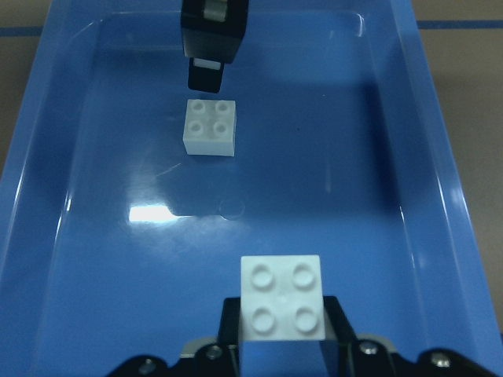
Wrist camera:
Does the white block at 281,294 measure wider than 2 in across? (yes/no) no
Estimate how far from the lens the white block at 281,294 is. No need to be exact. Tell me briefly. Roughly 5 in from the viewpoint.
